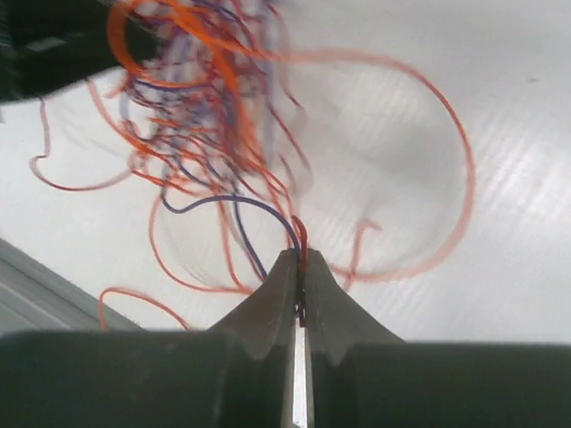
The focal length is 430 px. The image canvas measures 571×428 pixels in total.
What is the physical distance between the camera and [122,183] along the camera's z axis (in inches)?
11.87

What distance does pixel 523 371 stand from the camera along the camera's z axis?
0.099 feet

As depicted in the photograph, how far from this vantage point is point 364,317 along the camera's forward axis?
0.087 meters

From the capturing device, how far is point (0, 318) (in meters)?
0.372

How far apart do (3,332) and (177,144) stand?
24.8 cm

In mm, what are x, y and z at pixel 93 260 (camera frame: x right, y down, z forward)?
(-144, 35, 325)

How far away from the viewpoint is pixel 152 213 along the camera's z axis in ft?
0.985

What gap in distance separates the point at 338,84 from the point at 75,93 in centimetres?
18.2

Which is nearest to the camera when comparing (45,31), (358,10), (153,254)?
(45,31)

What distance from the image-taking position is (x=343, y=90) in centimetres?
24.3

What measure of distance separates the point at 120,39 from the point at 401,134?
158 millimetres

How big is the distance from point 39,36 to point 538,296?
29.0 cm

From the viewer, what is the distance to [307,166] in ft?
0.853

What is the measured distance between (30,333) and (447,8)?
24.2 cm

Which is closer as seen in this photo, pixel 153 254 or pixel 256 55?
pixel 256 55

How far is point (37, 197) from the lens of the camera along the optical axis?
1.072 feet

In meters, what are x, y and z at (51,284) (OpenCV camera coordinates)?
(-0.186, 0.056, 0.345)

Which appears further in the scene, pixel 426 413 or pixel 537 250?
pixel 537 250

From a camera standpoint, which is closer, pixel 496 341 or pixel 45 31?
pixel 45 31

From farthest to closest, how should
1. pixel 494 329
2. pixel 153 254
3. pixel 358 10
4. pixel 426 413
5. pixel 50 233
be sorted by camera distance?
pixel 50 233 → pixel 153 254 → pixel 494 329 → pixel 358 10 → pixel 426 413

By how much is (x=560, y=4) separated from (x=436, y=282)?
16.0 cm

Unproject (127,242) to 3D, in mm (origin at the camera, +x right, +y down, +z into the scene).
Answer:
(-114, 21, 312)

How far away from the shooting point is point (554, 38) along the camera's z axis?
0.207 meters
